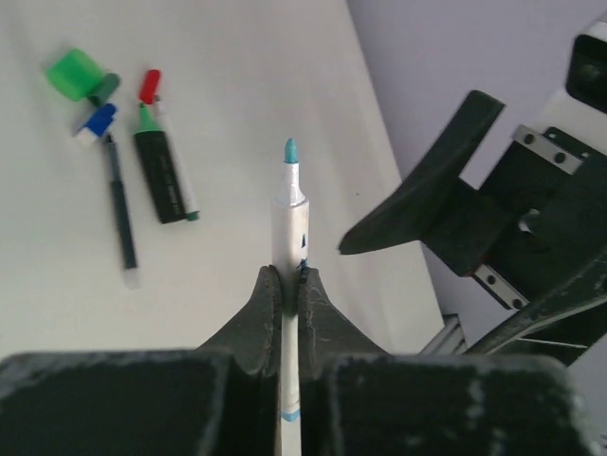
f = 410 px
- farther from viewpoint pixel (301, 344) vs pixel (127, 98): Pixel (127, 98)
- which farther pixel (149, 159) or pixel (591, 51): Pixel (149, 159)
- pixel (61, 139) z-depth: 28 cm
